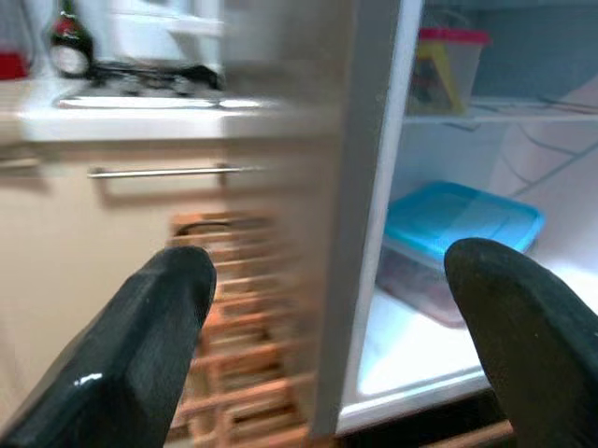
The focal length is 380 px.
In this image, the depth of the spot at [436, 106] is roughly 34.6 centimetres.
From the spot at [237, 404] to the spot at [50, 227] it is 44.3 centimetres.
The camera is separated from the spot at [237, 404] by 32.5 centimetres.
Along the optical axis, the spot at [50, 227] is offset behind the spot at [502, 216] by 15.4 centimetres.
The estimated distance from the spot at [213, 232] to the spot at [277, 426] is 34.4 centimetres.
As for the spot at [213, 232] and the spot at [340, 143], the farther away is the spot at [213, 232].
